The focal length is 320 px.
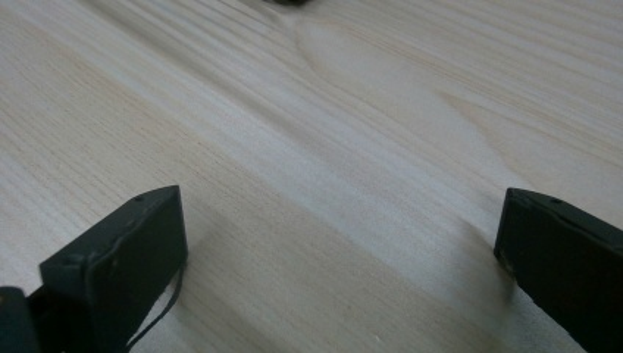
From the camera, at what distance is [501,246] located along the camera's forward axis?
94mm

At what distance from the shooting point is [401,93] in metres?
0.128

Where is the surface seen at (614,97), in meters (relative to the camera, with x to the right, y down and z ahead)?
(0.121, -0.031, 0.127)

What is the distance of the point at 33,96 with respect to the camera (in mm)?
128

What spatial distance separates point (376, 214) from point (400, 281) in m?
0.022

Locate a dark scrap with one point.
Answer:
[290, 2]

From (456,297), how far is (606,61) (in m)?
0.126

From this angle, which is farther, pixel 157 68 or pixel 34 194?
pixel 157 68

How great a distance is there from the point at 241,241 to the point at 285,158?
3.3 cm

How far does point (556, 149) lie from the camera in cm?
11.6

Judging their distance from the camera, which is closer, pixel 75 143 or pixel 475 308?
pixel 475 308

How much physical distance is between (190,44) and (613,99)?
6.96 inches

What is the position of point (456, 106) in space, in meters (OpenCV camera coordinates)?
(0.057, -0.027, 0.125)

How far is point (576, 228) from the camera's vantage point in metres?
0.064

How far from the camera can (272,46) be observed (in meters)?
0.141

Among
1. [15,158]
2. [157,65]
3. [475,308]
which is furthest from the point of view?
[157,65]

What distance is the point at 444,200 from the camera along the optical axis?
0.107 m

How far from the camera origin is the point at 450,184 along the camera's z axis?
0.110 m
